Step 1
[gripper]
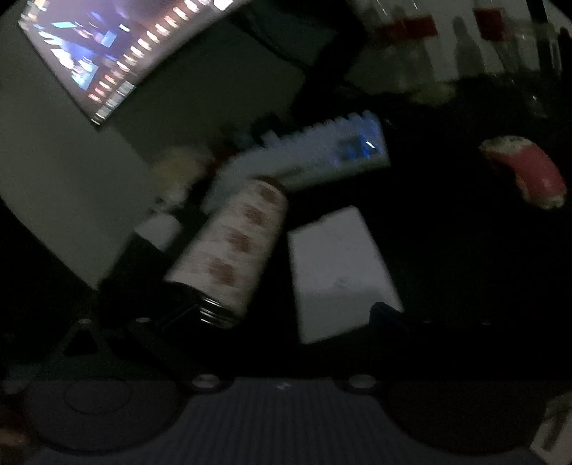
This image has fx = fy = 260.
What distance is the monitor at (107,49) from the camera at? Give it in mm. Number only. 270
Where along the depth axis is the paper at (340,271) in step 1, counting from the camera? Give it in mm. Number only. 251
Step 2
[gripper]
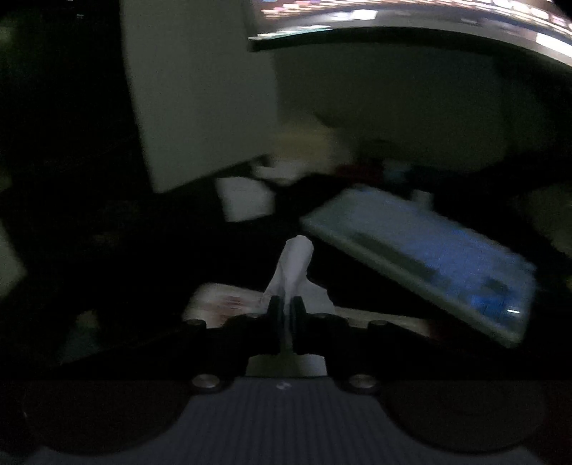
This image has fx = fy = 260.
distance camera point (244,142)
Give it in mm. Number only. 918
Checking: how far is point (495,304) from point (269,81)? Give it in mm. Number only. 762
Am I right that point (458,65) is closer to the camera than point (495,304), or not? No.
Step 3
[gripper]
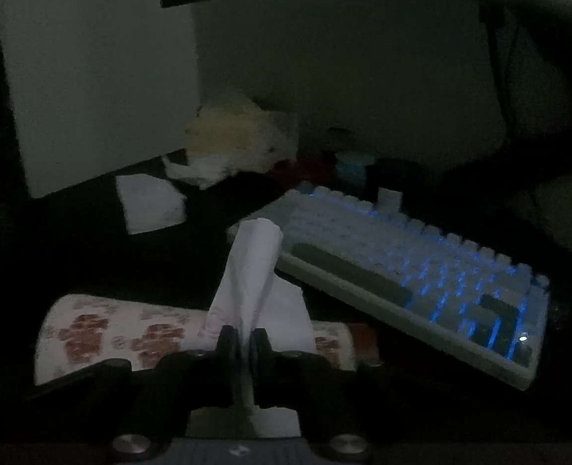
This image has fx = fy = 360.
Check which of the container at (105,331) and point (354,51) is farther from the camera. point (354,51)
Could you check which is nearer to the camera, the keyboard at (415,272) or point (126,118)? keyboard at (415,272)
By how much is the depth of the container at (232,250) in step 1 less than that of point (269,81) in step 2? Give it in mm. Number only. 440
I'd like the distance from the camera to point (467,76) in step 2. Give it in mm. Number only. 319
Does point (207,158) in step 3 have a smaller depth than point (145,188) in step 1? Yes.
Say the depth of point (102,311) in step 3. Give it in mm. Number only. 169
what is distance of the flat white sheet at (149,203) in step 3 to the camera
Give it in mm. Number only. 422
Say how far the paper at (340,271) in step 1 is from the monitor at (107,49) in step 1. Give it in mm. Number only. 471
